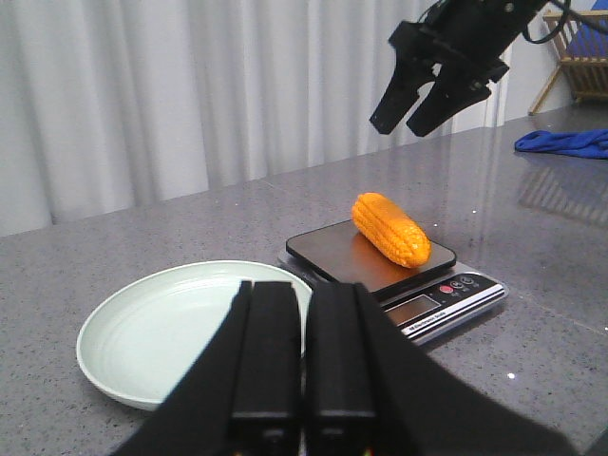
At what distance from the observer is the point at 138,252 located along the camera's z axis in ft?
1.937

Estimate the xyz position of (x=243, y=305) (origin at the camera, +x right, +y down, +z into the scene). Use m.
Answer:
(-0.013, 0.021, 0.101)

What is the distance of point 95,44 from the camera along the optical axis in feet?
2.108

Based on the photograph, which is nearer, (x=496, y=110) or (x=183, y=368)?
(x=183, y=368)

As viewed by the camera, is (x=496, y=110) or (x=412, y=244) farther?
(x=496, y=110)

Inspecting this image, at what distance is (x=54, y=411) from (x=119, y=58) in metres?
0.512

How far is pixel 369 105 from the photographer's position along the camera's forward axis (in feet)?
3.184

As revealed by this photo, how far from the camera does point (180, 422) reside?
0.066 metres

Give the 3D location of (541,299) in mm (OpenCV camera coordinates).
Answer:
(228, 90, 454)

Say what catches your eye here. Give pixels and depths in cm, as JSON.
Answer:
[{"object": "pale green plate", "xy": [180, 328], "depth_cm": 42.3}]

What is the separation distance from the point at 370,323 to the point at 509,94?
1.299 m

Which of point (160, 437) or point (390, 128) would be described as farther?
point (390, 128)

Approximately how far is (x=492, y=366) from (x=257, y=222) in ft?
1.262

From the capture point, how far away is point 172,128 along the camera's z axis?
0.745 meters

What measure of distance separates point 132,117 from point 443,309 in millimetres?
550

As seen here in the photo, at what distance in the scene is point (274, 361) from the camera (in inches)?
3.31

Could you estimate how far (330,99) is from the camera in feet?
3.003

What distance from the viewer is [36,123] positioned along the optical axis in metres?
0.646
